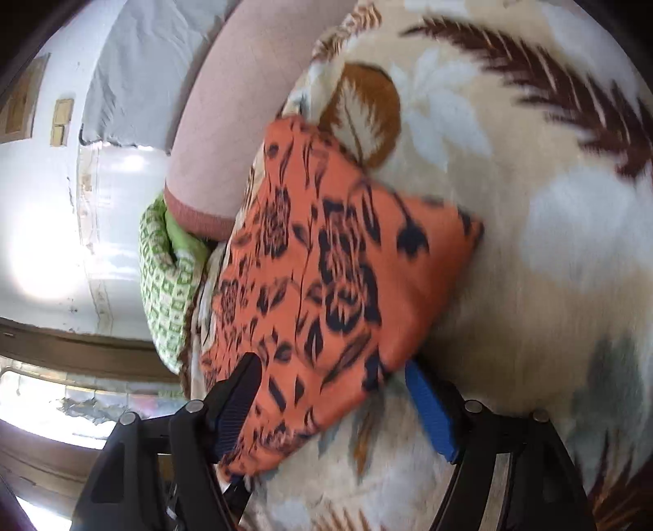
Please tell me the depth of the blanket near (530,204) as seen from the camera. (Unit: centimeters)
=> 7.1cm
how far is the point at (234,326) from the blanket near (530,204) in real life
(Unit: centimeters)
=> 32.2cm
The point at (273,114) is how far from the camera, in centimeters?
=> 37.2cm
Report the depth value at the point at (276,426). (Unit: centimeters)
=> 19.0cm
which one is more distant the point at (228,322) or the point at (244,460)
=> the point at (228,322)
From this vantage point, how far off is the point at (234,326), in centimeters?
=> 30.6cm
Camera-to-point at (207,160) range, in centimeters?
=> 42.0cm
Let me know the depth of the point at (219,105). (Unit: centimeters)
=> 34.9cm
